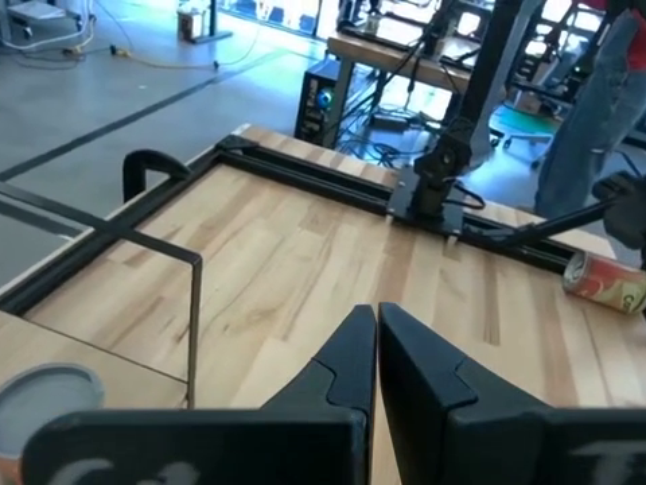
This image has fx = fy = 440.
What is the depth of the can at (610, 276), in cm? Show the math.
True span ≈ 6.5 cm
Opposite edges: (601, 303), (616, 261)
Span in pixels = sqrt((616 - 601)^2 + (303 - 261)^2) = 45 px
Distance from the camera = focal length * true span / span in pixels = 440 * 6.5 / 45 = 63.6 cm
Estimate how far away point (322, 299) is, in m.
0.538
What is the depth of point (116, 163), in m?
2.311
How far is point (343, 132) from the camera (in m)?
2.812
